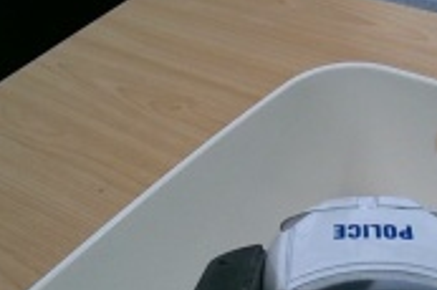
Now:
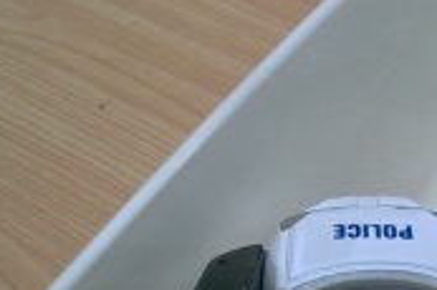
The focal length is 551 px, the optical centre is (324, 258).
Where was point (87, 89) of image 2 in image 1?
[91, 180]
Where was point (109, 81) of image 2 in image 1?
[107, 175]
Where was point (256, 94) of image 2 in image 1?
[187, 169]
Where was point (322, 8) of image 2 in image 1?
[222, 133]
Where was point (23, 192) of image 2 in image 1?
[42, 242]
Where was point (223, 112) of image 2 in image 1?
[171, 176]
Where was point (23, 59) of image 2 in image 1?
[49, 160]
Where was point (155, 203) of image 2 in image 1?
[135, 213]
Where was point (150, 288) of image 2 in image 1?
[128, 257]
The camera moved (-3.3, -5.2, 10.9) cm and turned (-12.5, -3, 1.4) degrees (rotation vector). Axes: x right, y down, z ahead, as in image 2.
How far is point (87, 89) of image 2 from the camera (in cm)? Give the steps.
Match in image 1: (91, 180)
Lens distortion: small
Corrected for the turn = (91, 180) rotated by (12.5, 3, -1.4) degrees = (109, 60)
Shift in y = 60 - 89 = -29 px
Pixels from centre = 60 - 258 = -198 px
Depth = (focal length × move down - pixels from centre × move ahead) / shift = (551 × (-5.2) - (-198) × 10.9) / (-29) = (-2865.2 - (-2158.2)) / (-29) = -707 / (-29) = 24.4 cm
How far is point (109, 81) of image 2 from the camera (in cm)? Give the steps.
Match in image 1: (107, 175)
Lens distortion: small
Corrected for the turn = (107, 175) rotated by (12.5, 3, -1.4) degrees = (125, 54)
Shift in y = 54 - 81 = -27 px
Pixels from centre = 54 - 258 = -204 px
Depth = (focal length × move down - pixels from centre × move ahead) / shift = (551 × (-5.2) - (-204) × 10.9) / (-27) = (-2865.2 - (-2223.6)) / (-27) = -641.6 / (-27) = 23.8 cm
